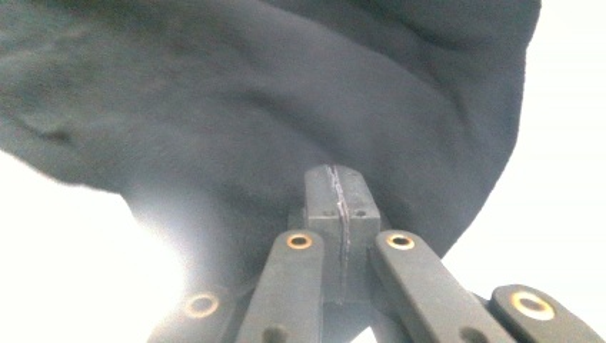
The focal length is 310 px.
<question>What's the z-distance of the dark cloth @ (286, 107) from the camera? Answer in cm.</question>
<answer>13.0 cm</answer>
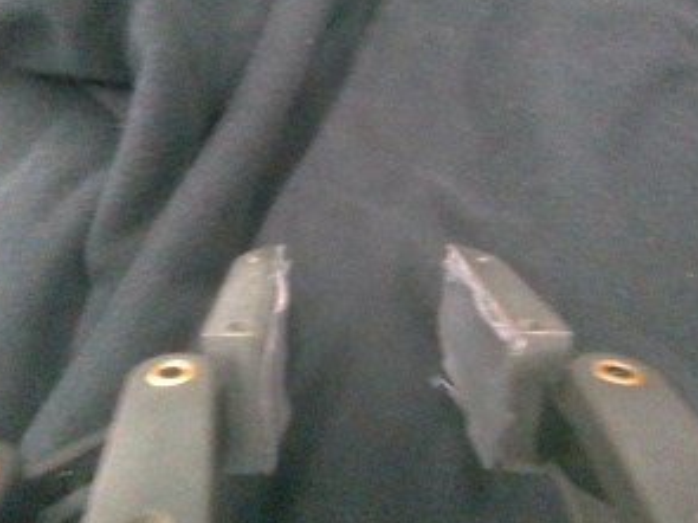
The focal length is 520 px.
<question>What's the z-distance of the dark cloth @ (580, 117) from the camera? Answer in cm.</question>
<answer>17.1 cm</answer>
